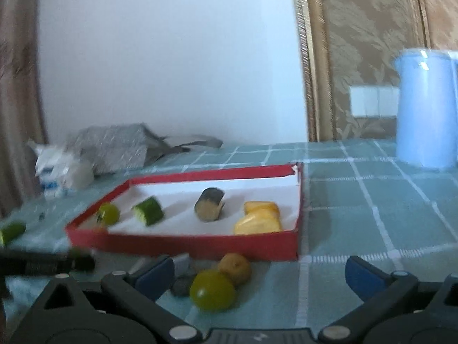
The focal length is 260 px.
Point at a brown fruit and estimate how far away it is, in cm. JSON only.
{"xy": [235, 269], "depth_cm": 21.4}
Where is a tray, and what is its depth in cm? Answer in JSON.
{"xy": [197, 243], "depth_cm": 25.0}
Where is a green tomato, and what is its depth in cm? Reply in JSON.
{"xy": [213, 291], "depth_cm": 18.9}
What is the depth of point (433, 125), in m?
0.41
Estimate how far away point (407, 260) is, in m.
0.22
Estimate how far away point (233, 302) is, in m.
0.20
